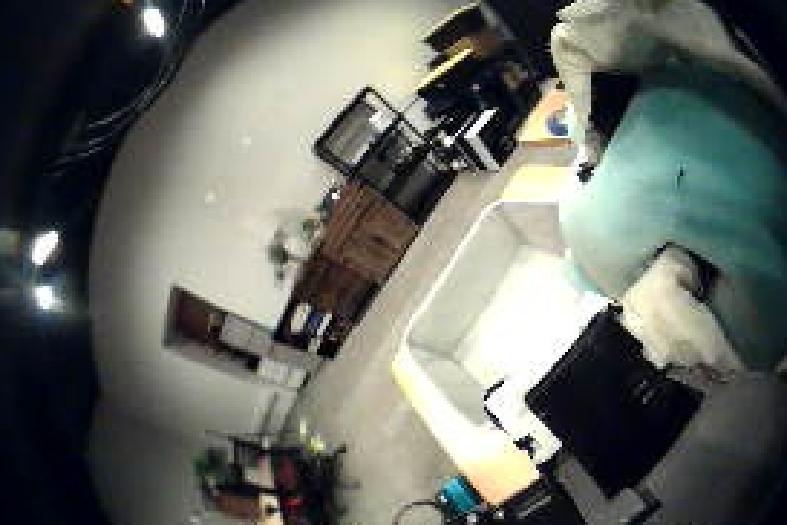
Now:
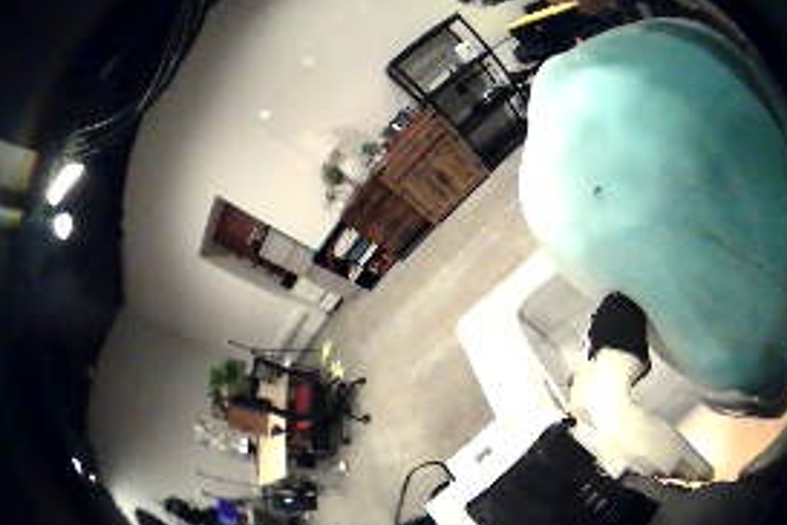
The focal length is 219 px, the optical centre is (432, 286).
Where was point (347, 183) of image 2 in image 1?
[292, 260]
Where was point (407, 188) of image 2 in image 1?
[349, 256]
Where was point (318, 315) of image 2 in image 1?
[288, 395]
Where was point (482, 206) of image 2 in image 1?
[419, 258]
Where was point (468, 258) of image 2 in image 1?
[415, 308]
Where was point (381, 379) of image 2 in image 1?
[362, 443]
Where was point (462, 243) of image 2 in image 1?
[408, 296]
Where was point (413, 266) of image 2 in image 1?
[369, 328]
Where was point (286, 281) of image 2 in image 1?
[250, 363]
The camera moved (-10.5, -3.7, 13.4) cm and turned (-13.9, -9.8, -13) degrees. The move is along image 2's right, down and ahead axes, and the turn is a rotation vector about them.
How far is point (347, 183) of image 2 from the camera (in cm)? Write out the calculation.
Match in image 1: (292, 260)
Lens distortion: too large to triangulate
Estimated depth ~ 208.6 cm
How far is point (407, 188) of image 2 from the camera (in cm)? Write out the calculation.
Match in image 1: (349, 256)
Lens distortion: small
Without the rotation = (349, 256) rotated by (13.9, 9.8, 13) degrees = (400, 187)
Shift in x = 400 - 407 = -7 px, too small to triangulate
Estimated depth ~ 200.5 cm
